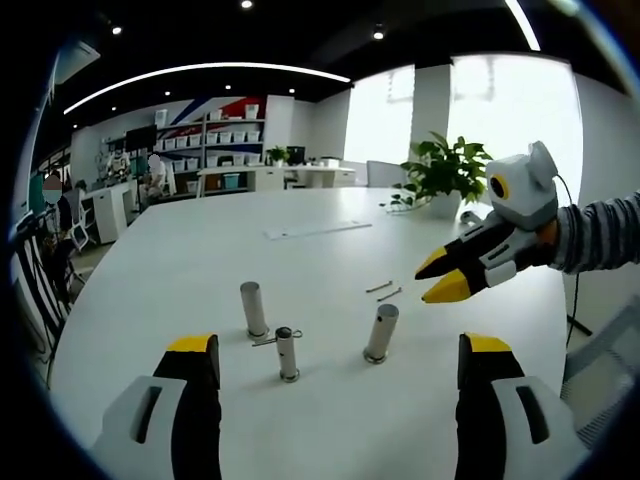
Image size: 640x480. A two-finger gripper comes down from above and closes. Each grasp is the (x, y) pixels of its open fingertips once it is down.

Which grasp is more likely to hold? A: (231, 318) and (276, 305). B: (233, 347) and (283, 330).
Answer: A

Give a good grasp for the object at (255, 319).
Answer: [[234, 312], [272, 307]]

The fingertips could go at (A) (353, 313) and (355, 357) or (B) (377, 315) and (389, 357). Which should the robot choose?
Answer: B

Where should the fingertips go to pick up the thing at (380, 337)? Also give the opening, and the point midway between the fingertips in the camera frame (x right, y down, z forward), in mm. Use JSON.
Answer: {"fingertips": [[372, 317], [395, 352]], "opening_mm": 49, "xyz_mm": [47, 83, 184]}

